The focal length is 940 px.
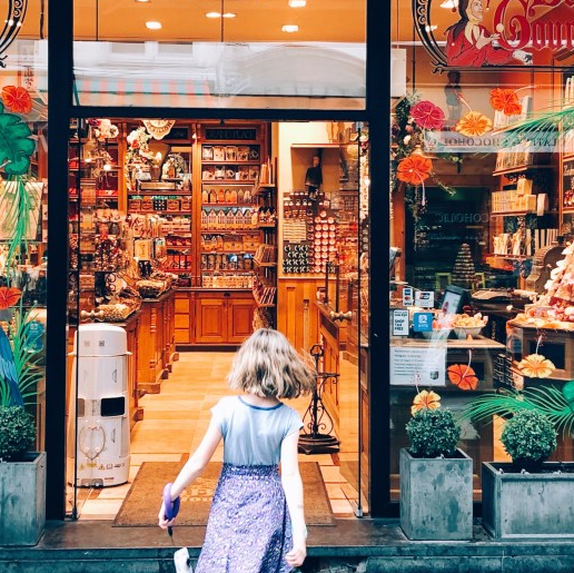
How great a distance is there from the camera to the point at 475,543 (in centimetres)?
591

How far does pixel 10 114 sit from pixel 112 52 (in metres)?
0.83

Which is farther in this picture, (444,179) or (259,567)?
(444,179)

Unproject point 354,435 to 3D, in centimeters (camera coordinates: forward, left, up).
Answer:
(822, -57, -127)

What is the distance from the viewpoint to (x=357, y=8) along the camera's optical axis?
6364 mm

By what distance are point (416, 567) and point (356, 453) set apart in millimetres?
1749

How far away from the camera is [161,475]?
7.40m

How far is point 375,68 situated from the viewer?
20.8 feet

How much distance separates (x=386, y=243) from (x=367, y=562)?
6.70 ft

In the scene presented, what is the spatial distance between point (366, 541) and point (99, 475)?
7.17 ft

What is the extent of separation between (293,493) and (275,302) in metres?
10.2

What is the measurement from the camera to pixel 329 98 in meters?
6.44

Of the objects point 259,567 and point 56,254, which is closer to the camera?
point 259,567

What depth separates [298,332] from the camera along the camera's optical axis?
13.7 metres

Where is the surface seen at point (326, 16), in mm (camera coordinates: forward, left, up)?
(6521, -279, 1907)

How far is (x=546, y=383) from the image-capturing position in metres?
6.61

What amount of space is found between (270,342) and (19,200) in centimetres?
286

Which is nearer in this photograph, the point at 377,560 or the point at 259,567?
the point at 259,567

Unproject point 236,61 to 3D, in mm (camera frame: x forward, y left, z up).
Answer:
(6585, 361, 1606)

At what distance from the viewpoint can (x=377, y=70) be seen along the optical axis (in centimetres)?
633

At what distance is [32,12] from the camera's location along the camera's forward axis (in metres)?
6.03
